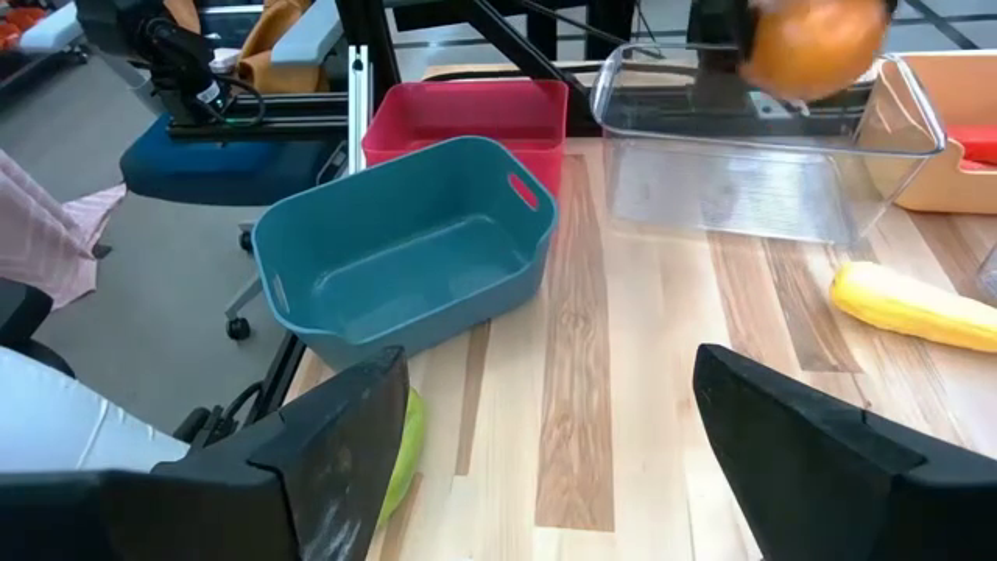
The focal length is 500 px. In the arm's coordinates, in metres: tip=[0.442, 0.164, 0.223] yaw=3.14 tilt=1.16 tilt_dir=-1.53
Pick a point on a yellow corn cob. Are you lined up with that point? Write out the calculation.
Yellow corn cob: at (891, 301)
Going straight down, the gripper lands: below the image
Offset right in the image ≈ 0.238 m
Offset up in the image ≈ 0.171 m
Image right, in the arm's axes = (cos(yaw), sin(yaw)) = (cos(3.14), sin(3.14)) = (-1.000, 0.002)
Image up, in the arm's axes = (-sin(yaw), cos(yaw)) = (-0.002, -1.000)
Move = offset right × image right + offset up × image up = 0.238 × (-1.000, 0.002) + 0.171 × (-0.002, -1.000) = (-0.238, -0.171) m
Target = tip + move = (0.442, 0.164) + (-0.238, -0.171) = (0.204, -0.007) m
Distance to move = √((-0.238)² + (-0.171)²) = 0.293 m
Lined up (within 0.02 m)? 0.293 ≥ 0.02, so no
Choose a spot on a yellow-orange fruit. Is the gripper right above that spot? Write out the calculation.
Yellow-orange fruit: at (818, 36)
Going straight down, the gripper lands: below the image
Offset right in the image ≈ 0.132 m
Offset up in the image ≈ 0.175 m
Image right, in the arm's axes = (cos(yaw), sin(yaw)) = (cos(3.14), sin(3.14)) = (-1.000, 0.002)
Image up, in the arm's axes = (-sin(yaw), cos(yaw)) = (-0.002, -1.000)
Move = offset right × image right + offset up × image up = 0.132 × (-1.000, 0.002) + 0.175 × (-0.002, -1.000) = (-0.132, -0.175) m
Target = tip + move = (0.442, 0.164) + (-0.132, -0.175) = (0.310, -0.011) m
Distance to move = √((-0.132)² + (-0.175)²) = 0.219 m
Lined up (within 0.02 m)? 0.219 ≥ 0.02, so no
